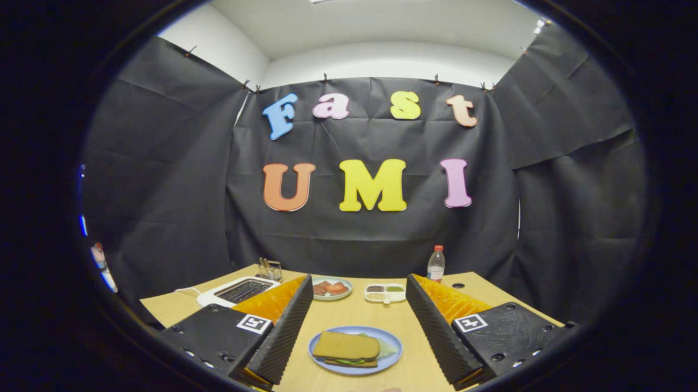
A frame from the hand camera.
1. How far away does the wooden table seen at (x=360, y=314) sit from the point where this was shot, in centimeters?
49.2 centimeters
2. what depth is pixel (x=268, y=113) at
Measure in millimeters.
1125 millimeters
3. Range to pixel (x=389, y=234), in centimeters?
97.2 centimeters
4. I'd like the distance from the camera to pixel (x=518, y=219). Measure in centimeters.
80.4 centimeters
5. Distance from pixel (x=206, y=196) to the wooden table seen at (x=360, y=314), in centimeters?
100.0 centimeters
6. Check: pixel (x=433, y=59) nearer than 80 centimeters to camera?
no
